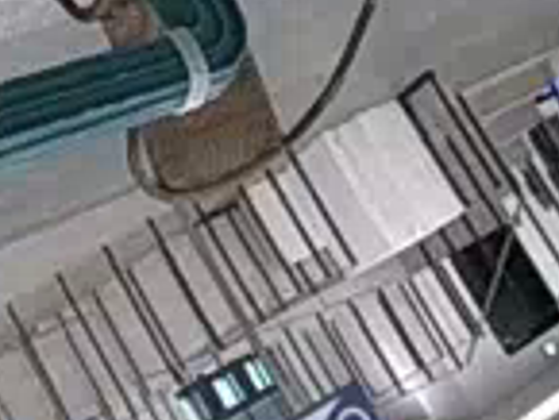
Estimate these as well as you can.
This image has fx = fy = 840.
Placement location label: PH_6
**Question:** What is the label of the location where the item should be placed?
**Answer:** The item should be placed at PH_6.

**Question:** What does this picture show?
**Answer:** It is a blurry, tilted view of rows of thin dark metal rods against a pale background, with a curved teal piece and a brown object at the top.

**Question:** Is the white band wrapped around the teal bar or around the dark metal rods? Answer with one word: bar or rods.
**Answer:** Bar

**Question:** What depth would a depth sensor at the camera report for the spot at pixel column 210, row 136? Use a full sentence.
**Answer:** The depth of the spot at pixel column 210, row 136 is 1.70 meters.

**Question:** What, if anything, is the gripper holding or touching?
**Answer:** No gripper can be clearly made out, so nothing is seen being held.

